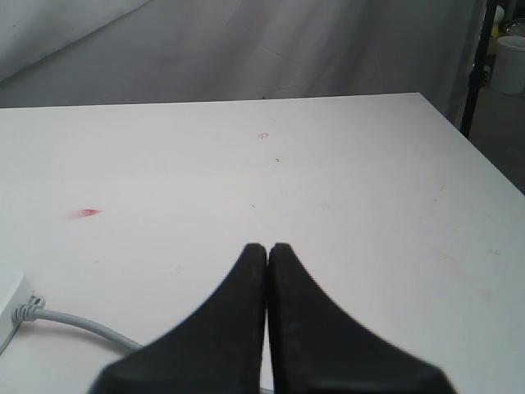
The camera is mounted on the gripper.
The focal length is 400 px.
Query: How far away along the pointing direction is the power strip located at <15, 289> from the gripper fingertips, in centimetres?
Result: 15.7 cm
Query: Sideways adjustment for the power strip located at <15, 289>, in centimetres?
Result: left 18.2 cm
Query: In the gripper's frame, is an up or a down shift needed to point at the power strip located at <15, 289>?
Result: down
